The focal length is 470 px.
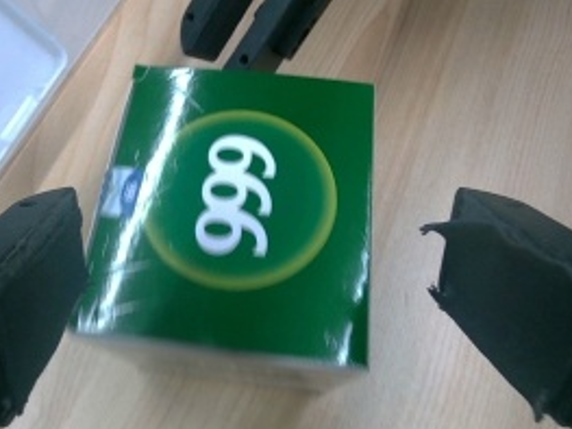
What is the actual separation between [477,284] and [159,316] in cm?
7.3

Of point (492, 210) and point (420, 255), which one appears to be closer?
point (492, 210)

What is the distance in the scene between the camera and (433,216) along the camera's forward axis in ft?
0.71

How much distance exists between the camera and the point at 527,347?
80 mm

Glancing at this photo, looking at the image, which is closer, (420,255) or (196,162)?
(196,162)

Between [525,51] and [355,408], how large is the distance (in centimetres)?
19.9

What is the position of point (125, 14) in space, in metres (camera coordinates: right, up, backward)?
(-0.090, 0.112, -0.258)

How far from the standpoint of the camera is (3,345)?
2.60 inches

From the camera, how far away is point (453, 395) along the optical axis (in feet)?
0.61

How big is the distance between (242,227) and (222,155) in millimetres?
23

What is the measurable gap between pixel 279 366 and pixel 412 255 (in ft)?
0.34

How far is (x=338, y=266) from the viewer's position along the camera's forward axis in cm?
12.4

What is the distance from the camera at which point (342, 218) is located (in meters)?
0.13

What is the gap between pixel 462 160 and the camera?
0.23 m

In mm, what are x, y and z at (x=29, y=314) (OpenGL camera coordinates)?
(-42, -17, -73)

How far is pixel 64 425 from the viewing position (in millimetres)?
170

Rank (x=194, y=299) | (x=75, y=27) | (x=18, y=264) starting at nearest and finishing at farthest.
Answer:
(x=18, y=264)
(x=194, y=299)
(x=75, y=27)

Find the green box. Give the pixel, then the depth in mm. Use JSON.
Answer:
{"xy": [238, 221], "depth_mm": 127}
